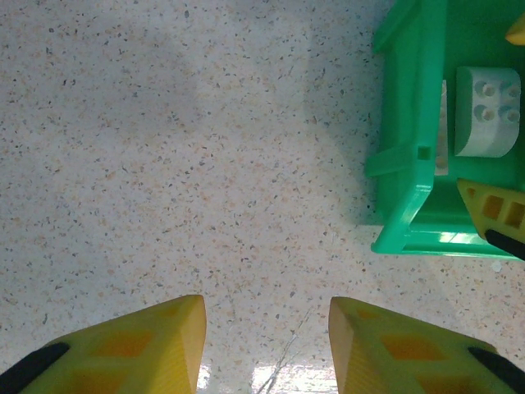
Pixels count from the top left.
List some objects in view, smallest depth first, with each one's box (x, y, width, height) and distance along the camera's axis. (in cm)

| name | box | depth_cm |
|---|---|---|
| green plastic bin | [366, 0, 159, 258] | 15.4 |
| white plastic block | [454, 67, 67, 91] | 20.8 |

